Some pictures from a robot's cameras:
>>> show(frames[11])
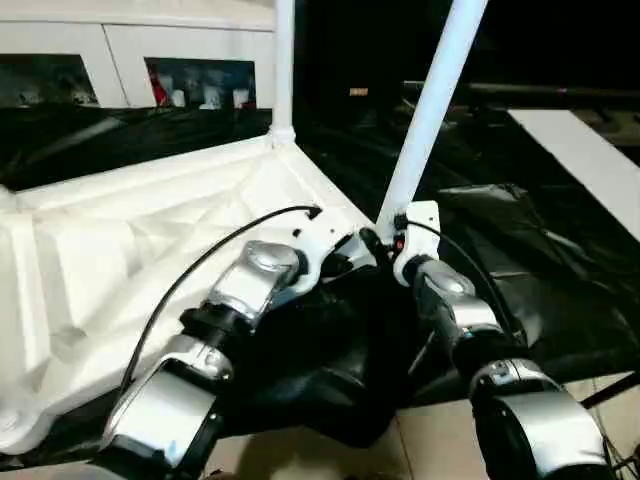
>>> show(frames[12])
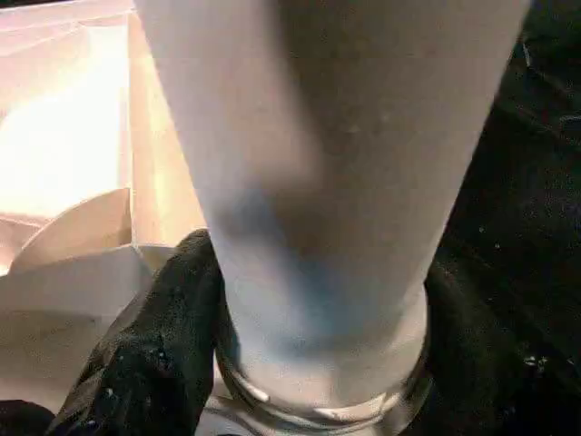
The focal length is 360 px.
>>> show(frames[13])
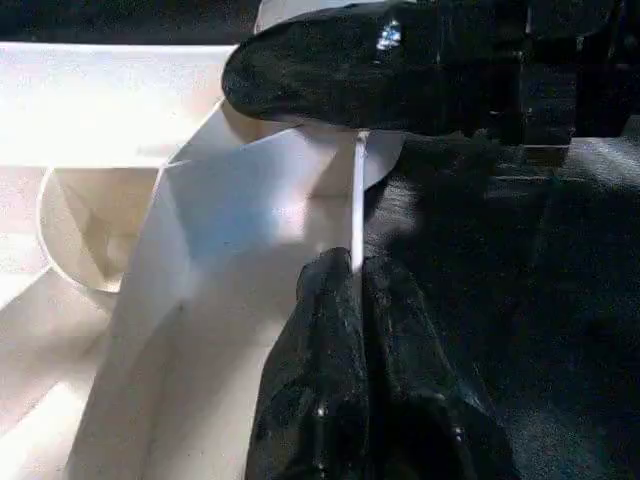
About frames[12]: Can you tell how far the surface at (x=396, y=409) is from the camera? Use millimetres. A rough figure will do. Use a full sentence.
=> Measured from the camera, the surface at (x=396, y=409) is 81 mm away.
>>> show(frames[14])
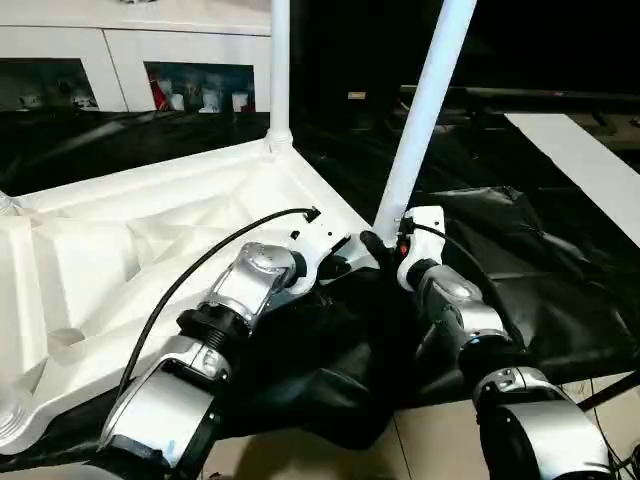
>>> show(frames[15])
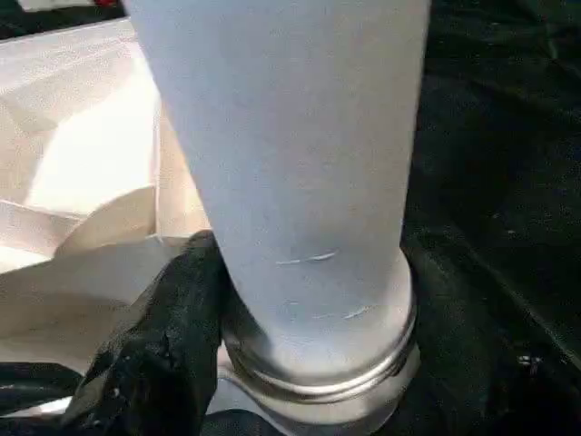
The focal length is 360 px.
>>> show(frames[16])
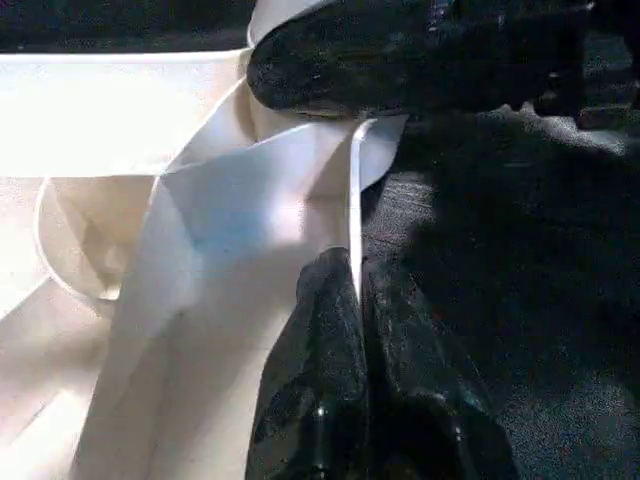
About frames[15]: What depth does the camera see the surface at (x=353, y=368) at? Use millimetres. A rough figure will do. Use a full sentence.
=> Judging by eye, the surface at (x=353, y=368) is 87 mm from the camera.
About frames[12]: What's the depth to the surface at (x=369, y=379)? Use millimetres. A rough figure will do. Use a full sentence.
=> The camera sees the surface at (x=369, y=379) at a depth of 80 mm.
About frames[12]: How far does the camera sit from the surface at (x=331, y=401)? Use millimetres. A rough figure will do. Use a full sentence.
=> The camera is separated from the surface at (x=331, y=401) by 81 mm.
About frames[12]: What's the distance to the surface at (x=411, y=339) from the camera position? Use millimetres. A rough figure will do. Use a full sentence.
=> Judging by eye, the surface at (x=411, y=339) is 80 mm from the camera.
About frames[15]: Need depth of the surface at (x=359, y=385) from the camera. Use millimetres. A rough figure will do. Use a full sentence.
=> The surface at (x=359, y=385) lies at roughly 88 mm from the camera.
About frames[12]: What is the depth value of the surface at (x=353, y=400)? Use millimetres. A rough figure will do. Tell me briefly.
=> The depth at the surface at (x=353, y=400) is 81 mm.
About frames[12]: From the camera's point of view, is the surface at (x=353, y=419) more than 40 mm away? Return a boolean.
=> true
